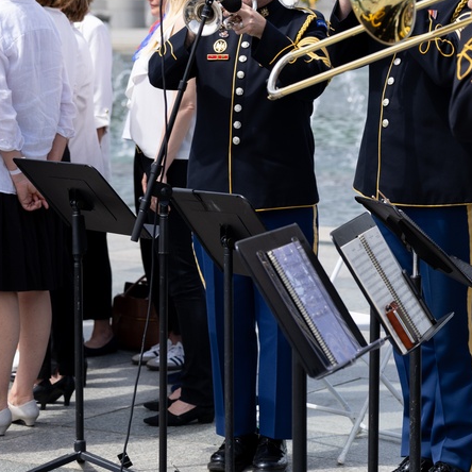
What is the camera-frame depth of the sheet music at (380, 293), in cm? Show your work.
Edges: (345, 223), (422, 342)
Real span across the view ≈ 37.6 cm
Span in pixels = √((422 − 345)² + (342 − 223)²) = 142 px
Focal length ≈ 2930 px
Depth = focal length × real span ÷ span in pixels = 2930 × 37.6 ÷ 142 = 775.8 cm
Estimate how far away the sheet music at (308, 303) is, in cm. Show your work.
Edges: (280, 245), (348, 363)
Real span across the view ≈ 34.8 cm
Span in pixels = √((348 − 280)² + (363 − 245)²) = 136 px
Depth = focal length × real span ÷ span in pixels = 2930 × 34.8 ÷ 136 = 749.7 cm
